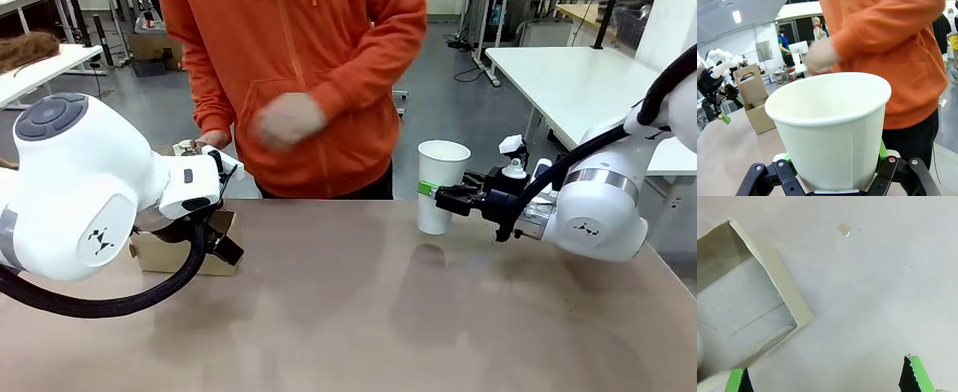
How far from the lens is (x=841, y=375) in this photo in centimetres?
23.4

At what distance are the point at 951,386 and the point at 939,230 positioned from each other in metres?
0.15

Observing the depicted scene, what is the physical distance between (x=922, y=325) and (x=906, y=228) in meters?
0.09

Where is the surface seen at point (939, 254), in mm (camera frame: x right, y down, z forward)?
(108, -39, 235)

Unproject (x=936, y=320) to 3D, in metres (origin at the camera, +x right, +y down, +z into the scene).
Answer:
(0.102, 0.024, 0.231)

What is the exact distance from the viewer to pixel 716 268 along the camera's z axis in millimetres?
221

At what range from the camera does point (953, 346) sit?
8.95 inches

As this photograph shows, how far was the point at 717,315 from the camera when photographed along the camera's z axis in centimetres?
24.7

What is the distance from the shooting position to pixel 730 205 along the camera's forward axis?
0.26 metres

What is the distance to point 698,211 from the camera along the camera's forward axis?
0.26 metres

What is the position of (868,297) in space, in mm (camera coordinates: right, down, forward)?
(37, 3, 237)

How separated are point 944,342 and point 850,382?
9.6 cm

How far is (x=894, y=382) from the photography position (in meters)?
0.23

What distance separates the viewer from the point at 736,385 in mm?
114

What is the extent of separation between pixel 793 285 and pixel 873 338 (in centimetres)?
8.7

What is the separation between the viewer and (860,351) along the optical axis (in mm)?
234

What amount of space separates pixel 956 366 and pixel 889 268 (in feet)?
0.37

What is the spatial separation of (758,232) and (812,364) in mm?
139
